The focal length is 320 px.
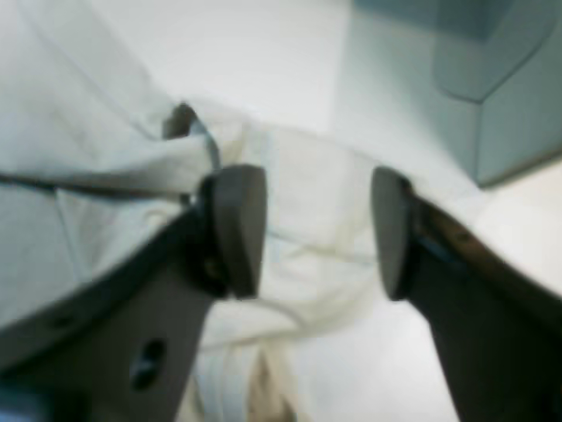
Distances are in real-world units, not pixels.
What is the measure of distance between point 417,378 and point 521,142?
217 mm

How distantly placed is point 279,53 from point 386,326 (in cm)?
29.4

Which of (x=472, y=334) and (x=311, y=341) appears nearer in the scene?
(x=472, y=334)

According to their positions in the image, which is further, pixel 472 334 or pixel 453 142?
pixel 453 142

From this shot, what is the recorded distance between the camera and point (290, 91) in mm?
334

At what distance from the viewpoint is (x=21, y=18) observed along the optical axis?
0.35m

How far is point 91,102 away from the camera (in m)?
0.33

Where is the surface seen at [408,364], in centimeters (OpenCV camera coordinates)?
(11.0, 13.2, 26.5)

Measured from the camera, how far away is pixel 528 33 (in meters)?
0.26

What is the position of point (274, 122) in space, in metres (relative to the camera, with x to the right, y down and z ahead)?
(-0.005, -0.089, 0.325)

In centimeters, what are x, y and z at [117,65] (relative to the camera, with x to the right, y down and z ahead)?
(-16.0, -14.4, 33.8)

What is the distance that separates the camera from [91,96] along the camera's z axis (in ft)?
1.08

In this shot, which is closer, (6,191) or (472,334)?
(472,334)

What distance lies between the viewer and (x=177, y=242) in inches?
3.29

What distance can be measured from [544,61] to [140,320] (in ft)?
1.05

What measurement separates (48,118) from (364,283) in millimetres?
331

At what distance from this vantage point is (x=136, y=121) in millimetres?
326

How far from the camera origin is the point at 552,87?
0.22 meters

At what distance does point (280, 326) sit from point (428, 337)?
0.13m

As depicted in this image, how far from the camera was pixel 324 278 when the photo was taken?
287 millimetres

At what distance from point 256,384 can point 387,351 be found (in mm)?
113
